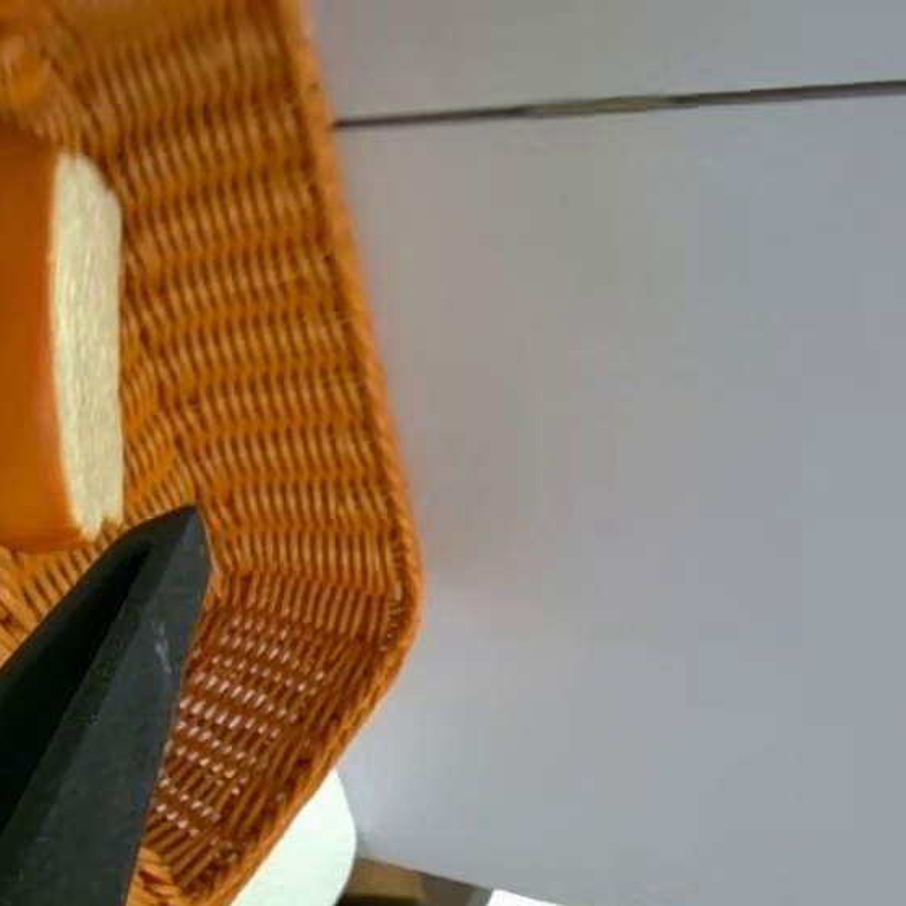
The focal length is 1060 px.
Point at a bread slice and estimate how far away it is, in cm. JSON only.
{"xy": [41, 216], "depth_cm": 23.3}
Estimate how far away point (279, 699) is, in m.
0.414
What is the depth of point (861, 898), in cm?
47.3
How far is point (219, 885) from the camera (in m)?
0.342
